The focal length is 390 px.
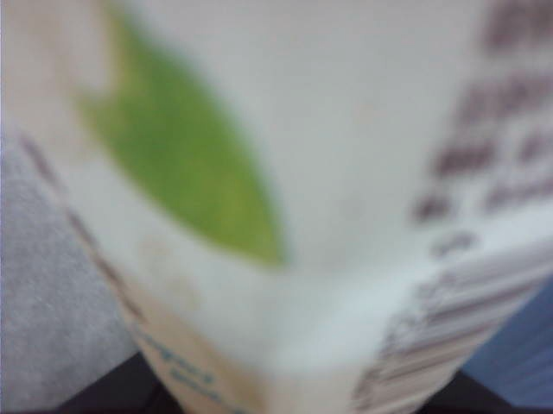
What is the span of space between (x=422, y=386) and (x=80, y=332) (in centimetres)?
16.7

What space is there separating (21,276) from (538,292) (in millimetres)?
223

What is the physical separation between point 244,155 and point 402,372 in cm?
6.1

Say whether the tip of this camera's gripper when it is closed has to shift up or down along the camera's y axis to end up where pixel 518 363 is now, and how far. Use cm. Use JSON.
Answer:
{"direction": "down", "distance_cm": 2.1}

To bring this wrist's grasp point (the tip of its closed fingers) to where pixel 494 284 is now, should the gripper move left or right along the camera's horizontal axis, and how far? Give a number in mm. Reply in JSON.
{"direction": "right", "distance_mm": 29}

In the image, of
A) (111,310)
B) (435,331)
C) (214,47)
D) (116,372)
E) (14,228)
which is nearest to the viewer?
(214,47)

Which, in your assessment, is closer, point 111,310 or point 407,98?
point 407,98

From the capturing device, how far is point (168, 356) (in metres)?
0.09

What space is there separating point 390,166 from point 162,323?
0.04 m

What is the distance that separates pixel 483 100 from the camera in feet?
0.12

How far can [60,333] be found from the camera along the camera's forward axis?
0.604 feet

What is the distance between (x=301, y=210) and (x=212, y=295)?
0.058ft

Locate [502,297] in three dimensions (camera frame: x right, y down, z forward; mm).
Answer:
(33, 14, 59)

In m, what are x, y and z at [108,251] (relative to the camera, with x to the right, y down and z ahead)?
(-0.024, 0.006, 0.055)

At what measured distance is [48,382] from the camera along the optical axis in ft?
0.56

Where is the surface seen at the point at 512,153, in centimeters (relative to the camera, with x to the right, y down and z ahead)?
(2.4, -0.6, 4.1)

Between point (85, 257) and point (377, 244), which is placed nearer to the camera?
point (377, 244)

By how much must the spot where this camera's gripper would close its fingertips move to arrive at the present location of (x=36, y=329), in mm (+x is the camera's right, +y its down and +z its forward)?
(-116, 27, 61)

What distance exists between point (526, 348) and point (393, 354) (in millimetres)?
69

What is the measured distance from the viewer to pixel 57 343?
7.12 inches

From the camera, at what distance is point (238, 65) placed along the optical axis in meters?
0.04

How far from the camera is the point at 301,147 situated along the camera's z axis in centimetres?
3.8

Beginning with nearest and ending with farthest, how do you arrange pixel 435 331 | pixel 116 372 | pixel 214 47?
1. pixel 214 47
2. pixel 435 331
3. pixel 116 372

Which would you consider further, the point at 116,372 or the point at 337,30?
the point at 116,372

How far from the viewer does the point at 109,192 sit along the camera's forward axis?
48 mm

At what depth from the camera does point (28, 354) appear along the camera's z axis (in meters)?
0.18

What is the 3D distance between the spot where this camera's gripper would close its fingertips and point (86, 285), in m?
0.13
